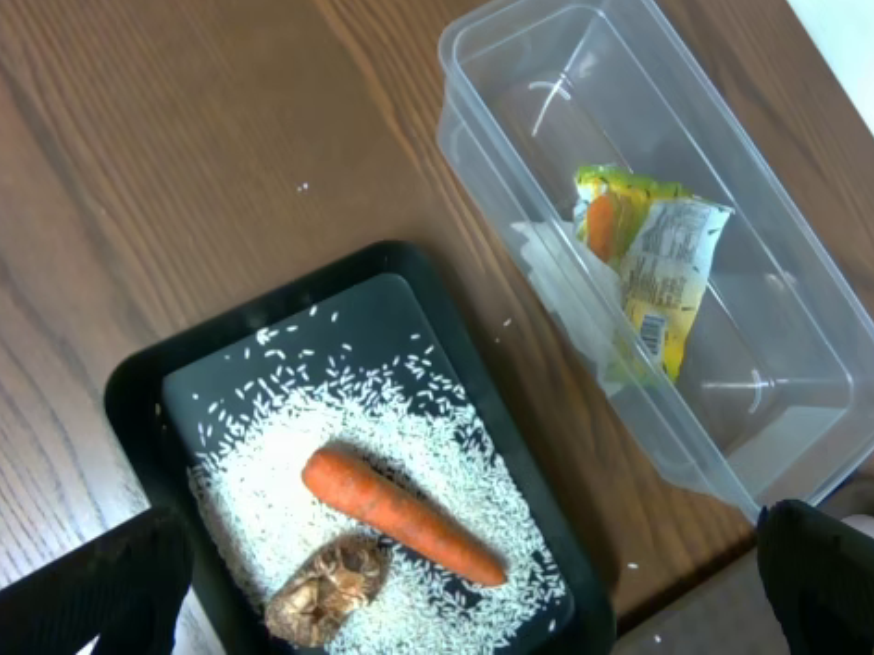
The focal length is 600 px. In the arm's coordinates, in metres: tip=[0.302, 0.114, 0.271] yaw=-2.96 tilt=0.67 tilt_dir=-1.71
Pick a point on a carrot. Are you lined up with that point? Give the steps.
Carrot: pixel (343, 480)
Going straight down, the gripper lands at: (360, 454)
Gap right in the image ≈ -0.011 m
Gap up in the image ≈ -0.013 m
Image right, in the arm's axes = (cos(yaw), sin(yaw)) = (cos(-2.96), sin(-2.96)) = (-0.984, -0.181)
Image up, in the arm's axes = (-sin(yaw), cos(yaw)) = (0.181, -0.984)
Move = gap right * image right + gap up * image up = -0.011 * (-0.984, -0.181) + (-0.013) * (0.181, -0.984) = (0.008, 0.015) m
Goal = tip + move = (0.302, 0.114) + (0.008, 0.015) = (0.310, 0.129) m
Length of the move = sqrt(0.008^2 + 0.015^2) = 0.017 m
Lined up (within 0.02 m)? 0.017 < 0.02, so yes
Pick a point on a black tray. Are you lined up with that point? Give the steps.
Black tray: pixel (158, 450)
Going straight down, the gripper lands at: (360, 454)
Gap right in the image ≈ -0.111 m
Gap up in the image ≈ 0.002 m
Image right, in the arm's axes = (cos(yaw), sin(yaw)) = (cos(-2.96), sin(-2.96)) = (-0.984, -0.181)
Image up, in the arm's axes = (-sin(yaw), cos(yaw)) = (0.181, -0.984)
Move = gap right * image right + gap up * image up = -0.111 * (-0.984, -0.181) + 0.002 * (0.181, -0.984) = (0.110, 0.018) m
Goal = tip + move = (0.302, 0.114) + (0.110, 0.018) = (0.412, 0.132) m
Length of the move = sqrt(0.110^2 + 0.018^2) = 0.111 m
Lined up (within 0.02 m)? 0.111 >= 0.02, so no
